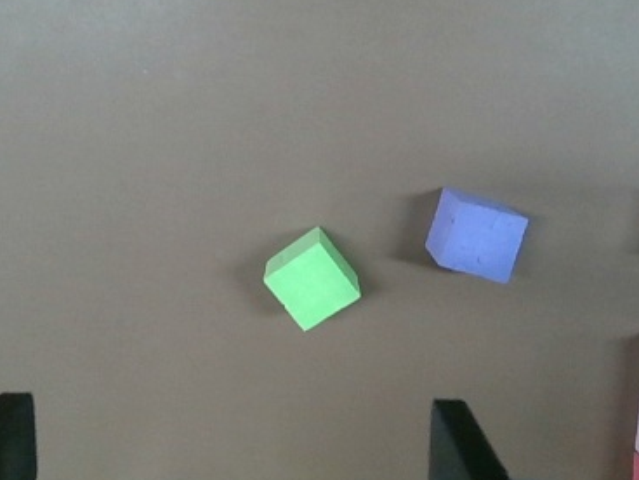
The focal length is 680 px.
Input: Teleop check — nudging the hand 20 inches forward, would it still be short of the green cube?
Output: nope
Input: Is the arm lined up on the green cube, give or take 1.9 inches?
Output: nope
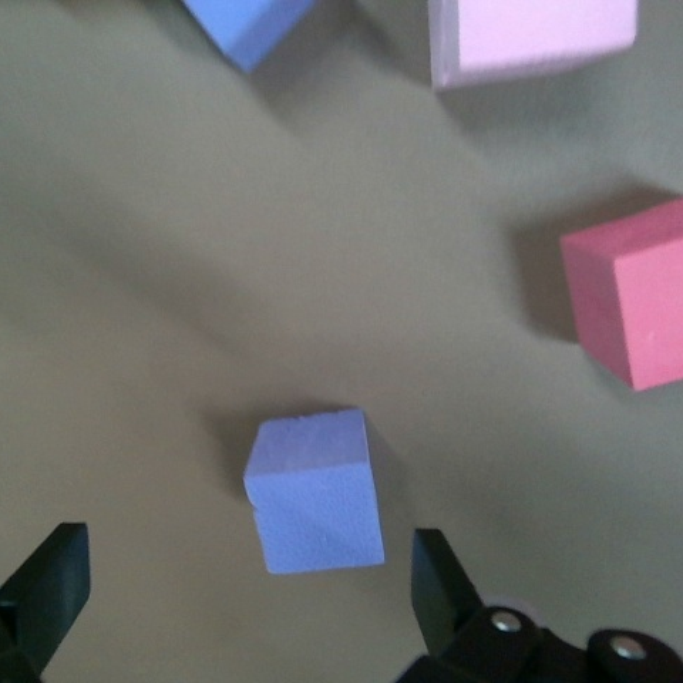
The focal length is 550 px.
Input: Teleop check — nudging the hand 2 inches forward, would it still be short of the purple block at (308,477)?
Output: yep
